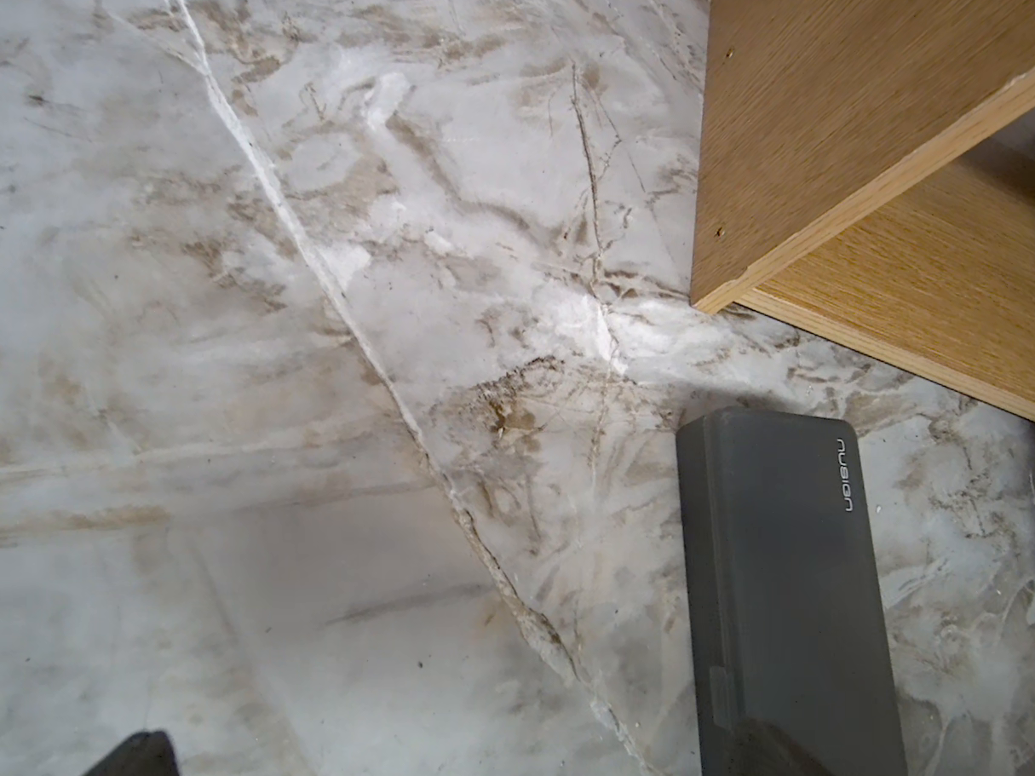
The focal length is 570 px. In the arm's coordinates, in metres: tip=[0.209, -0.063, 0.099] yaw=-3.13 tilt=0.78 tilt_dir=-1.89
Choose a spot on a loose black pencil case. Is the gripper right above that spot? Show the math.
Loose black pencil case: pixel (777, 573)
Spot straight below the gripper: (363, 681)
Error right in the image ≈ 0.143 m
Error up in the image ≈ 0.030 m
Image right, in the arm's axes = (cos(yaw), sin(yaw)) = (cos(-3.13), sin(-3.13)) = (-1.000, -0.012)
Image up, in the arm's axes = (-sin(yaw), cos(yaw)) = (0.012, -1.000)
Move = error right × image right + error up × image up = 0.143 × (-1.000, -0.012) + 0.030 × (0.012, -1.000) = (-0.143, -0.032) m
New position = tip + move = (0.209, -0.063) + (-0.143, -0.032) = (0.066, -0.095) m
Length of the move = √((-0.143)² + (-0.032)²) = 0.147 m
Lined up (within 0.02 m)? 0.147 ≥ 0.02, so no
